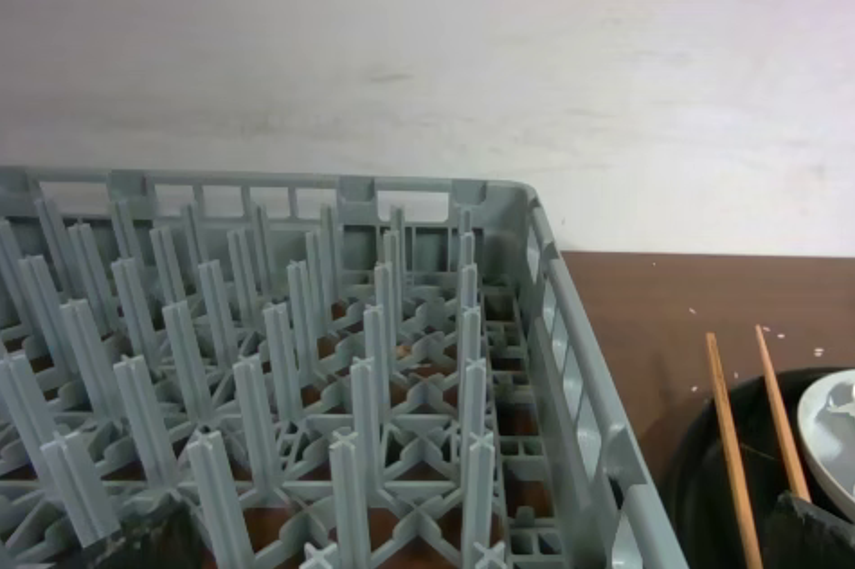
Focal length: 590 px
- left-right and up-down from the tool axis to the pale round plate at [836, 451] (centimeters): right by 21.7, then down by 16.0
